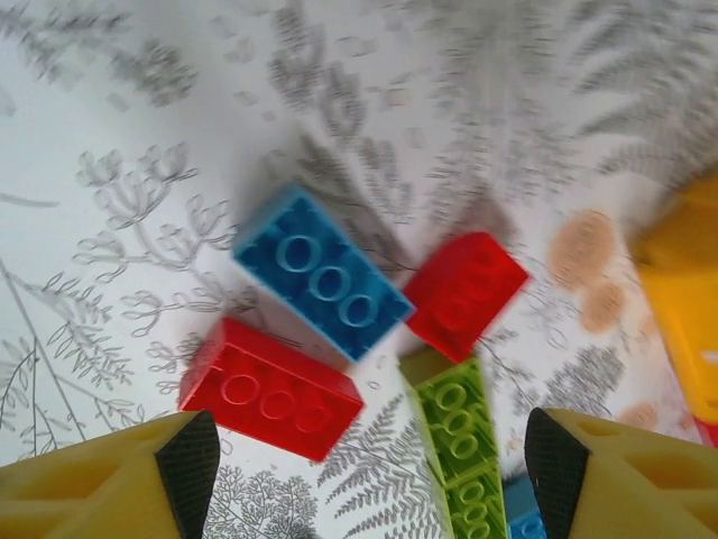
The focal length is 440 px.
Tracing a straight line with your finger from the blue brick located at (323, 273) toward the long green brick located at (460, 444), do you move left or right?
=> right
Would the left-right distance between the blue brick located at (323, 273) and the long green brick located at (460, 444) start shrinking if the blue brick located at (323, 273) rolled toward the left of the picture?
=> no
